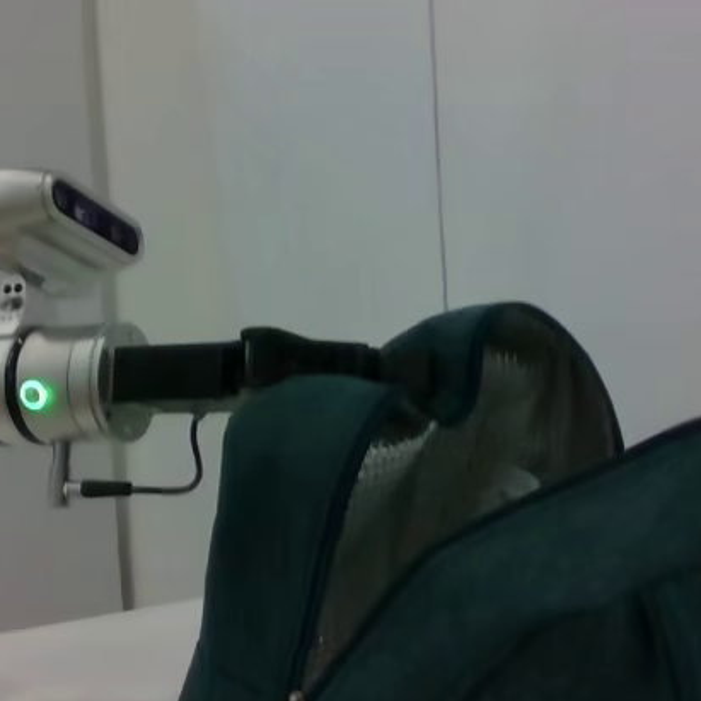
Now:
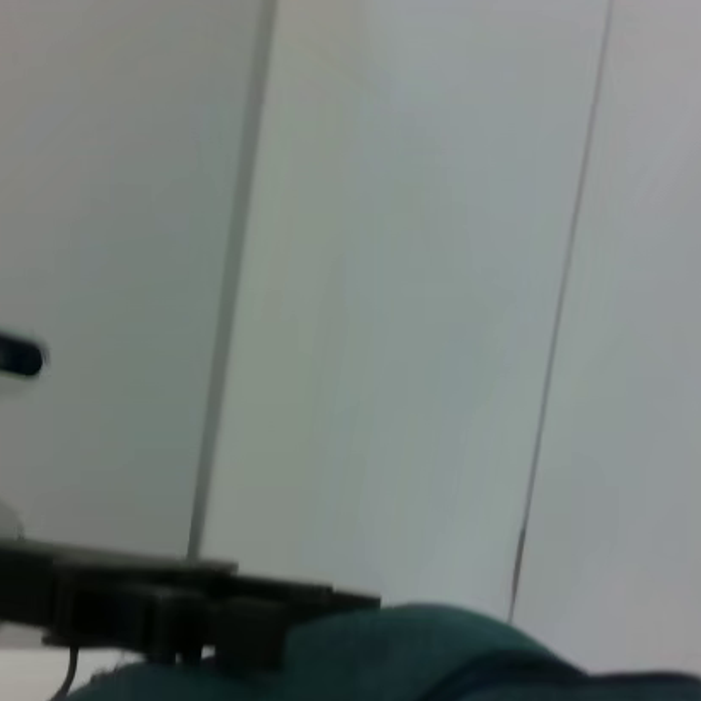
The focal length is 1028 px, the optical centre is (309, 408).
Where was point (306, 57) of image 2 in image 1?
[143, 70]
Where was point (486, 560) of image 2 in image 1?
hidden
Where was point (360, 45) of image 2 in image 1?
[197, 45]
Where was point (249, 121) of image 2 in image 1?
[97, 145]
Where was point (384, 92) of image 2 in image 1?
[231, 81]
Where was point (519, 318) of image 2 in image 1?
[404, 241]
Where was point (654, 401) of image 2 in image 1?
[538, 272]
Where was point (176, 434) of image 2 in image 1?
[87, 456]
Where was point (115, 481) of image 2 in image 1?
[36, 514]
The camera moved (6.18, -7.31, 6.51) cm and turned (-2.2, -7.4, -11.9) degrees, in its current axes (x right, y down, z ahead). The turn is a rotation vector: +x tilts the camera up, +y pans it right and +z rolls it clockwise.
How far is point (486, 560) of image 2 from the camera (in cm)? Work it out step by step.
Same point in image 1: hidden, so can't triangulate
Depth by eye ≈ 78.8 cm
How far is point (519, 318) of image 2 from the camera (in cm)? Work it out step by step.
Same point in image 1: (404, 241)
Lens distortion: small
Without the rotation = (404, 241) rotated by (2.2, 7.4, 11.9) degrees = (578, 234)
Disparity in y = 234 - 318 = -84 px
Pixels from centre = 234 - 408 = -174 px
Depth = (focal length × move down - pixels from centre × move ahead) / disparity = (1028 × (-7.31) - (-174) × 6.51) / (-84) = (-7514.68 - (-1132.74)) / (-84) = -6381.94 / (-84) = 76.0 cm
